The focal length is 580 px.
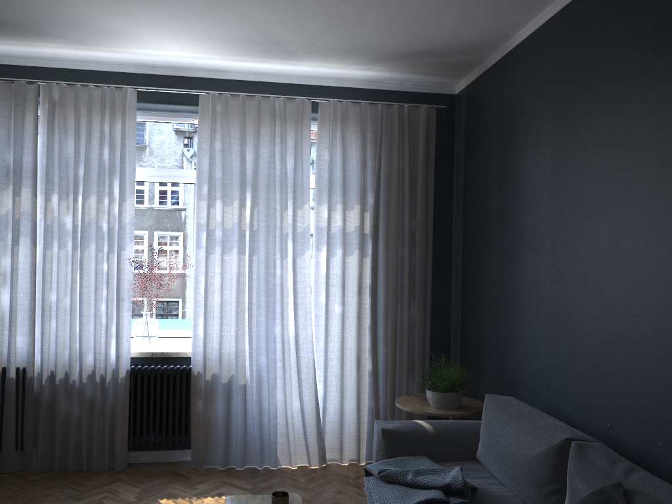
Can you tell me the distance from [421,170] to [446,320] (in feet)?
4.07

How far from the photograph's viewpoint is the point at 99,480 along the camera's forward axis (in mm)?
4019

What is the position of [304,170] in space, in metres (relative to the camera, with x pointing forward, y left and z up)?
(4.43, 0.24, 0.69)

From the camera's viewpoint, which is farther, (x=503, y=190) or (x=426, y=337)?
(x=426, y=337)

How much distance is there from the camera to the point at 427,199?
15.0 ft

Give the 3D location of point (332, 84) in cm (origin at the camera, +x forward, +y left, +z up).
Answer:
(463, 3, 141)

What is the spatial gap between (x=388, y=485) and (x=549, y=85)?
2365 mm

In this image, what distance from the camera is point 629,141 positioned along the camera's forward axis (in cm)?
259

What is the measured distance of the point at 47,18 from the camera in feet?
11.7

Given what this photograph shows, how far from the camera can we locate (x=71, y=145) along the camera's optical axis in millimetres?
4189

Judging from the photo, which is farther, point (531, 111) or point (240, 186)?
point (240, 186)

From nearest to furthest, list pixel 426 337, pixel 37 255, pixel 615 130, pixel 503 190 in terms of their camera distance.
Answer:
1. pixel 615 130
2. pixel 503 190
3. pixel 37 255
4. pixel 426 337

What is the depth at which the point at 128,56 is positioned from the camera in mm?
4211

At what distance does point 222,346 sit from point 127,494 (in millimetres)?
1146

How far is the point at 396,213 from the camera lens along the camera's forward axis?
449cm

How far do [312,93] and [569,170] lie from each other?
89.3 inches

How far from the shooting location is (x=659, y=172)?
2.40 meters

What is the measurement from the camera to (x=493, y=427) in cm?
306

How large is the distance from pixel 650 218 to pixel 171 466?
3.58 m

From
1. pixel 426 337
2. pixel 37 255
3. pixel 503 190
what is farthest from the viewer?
pixel 426 337

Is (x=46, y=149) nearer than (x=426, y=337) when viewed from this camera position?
Yes

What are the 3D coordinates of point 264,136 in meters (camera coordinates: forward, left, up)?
(4.39, 0.54, 0.94)

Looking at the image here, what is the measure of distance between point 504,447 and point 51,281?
3221mm
